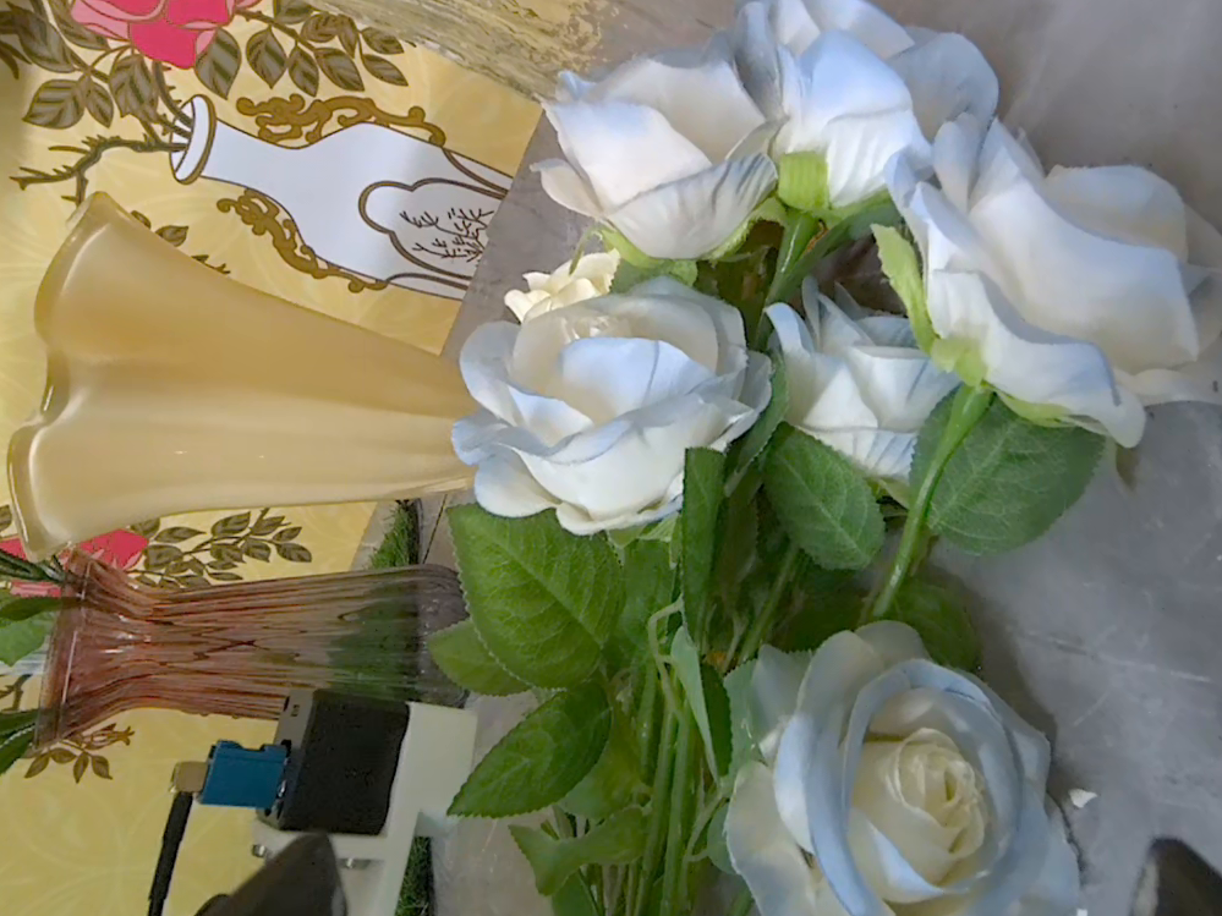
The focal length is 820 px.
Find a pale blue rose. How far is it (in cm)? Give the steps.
Position in the image: (897, 842)
Opposite edges: (752, 893), (1030, 726)
Size in the image = sqrt((1030 - 752)**2 + (893 - 726)**2) = 324 px
Physical size ~ 7.5 cm
Distance from the camera = focal length * physical size / size in the image = 820 * 7.5 / 324 = 19.0 cm
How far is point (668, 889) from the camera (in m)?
0.26
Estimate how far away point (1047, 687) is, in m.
0.21
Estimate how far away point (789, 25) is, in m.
0.22
